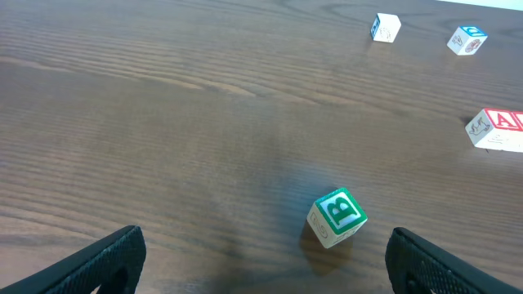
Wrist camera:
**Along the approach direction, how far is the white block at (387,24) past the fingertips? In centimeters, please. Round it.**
About 35 centimeters.

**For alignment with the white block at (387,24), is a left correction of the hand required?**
No.

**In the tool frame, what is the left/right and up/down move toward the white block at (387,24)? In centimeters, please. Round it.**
Right by 18 centimeters, up by 6 centimeters.

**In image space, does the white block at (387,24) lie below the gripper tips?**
No.

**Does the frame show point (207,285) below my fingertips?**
Yes.

